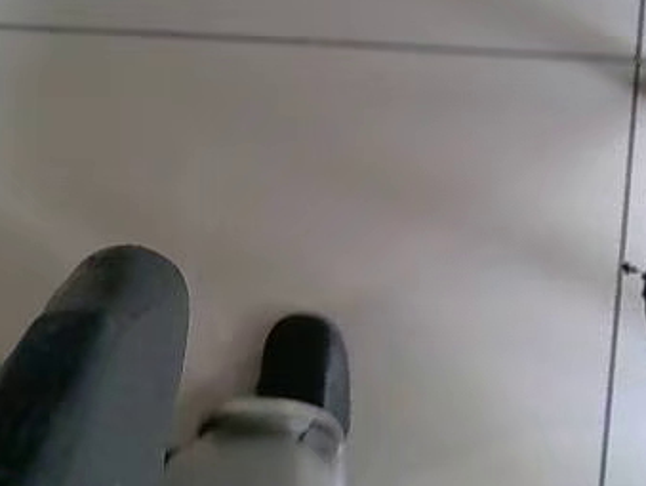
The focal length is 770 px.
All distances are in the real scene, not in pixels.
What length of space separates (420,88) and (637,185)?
7.52 inches

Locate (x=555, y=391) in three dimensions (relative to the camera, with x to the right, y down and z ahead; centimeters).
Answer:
(18.8, 12.0, 62.3)

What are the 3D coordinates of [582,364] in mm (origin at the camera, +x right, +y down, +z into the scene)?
(209, 98, 622)

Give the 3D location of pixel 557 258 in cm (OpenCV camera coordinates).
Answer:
(18.8, 1.2, 61.8)

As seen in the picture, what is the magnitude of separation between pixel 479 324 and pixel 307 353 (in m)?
0.143

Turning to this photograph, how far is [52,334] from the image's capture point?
0.073 m

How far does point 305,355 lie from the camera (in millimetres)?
584

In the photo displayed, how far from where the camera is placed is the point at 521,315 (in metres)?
0.620

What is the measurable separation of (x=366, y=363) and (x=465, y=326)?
0.085 meters

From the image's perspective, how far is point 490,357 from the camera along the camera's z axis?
0.623 m

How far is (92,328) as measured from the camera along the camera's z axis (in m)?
0.074

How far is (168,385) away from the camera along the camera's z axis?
91 millimetres

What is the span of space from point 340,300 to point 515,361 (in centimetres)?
14.9

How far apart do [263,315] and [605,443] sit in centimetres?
29.4

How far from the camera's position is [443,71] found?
2.046 ft

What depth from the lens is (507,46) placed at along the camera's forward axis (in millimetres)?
622

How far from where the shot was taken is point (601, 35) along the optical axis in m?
0.619
